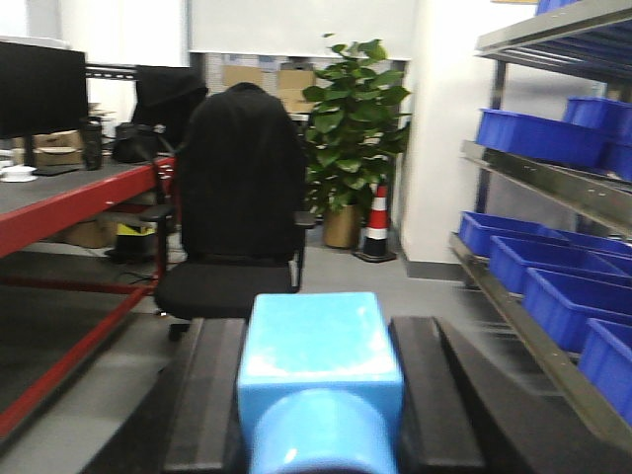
Prompt: How far is the metal shelf @ [552, 182] beyond the light blue block @ [321, 346] as seen from the camera? A rough figure will do.
Response: 1.5 meters

Prompt: I need the actual distance from the metal shelf @ [552, 182] to the light blue block @ [321, 346], not the on-screen one. A rough figure will do.
Response: 1.7 meters

Prompt: i need the depth for point [555, 292]
A rough figure will do.
Response: 1.6 meters

Prompt: For the log: distance between point [580, 401] and point [48, 65]? A rough figure will do.
Response: 2.1 meters

Prompt: how far away is point [336, 65] from point [340, 117]
A rough figure will do.
Response: 0.4 meters

Prompt: I'd like to know which is nearer the camera: point [336, 65] or point [48, 65].
Response: point [48, 65]

Prompt: what depth is point [583, 390] at
A rough figure will do.
Response: 1.4 meters

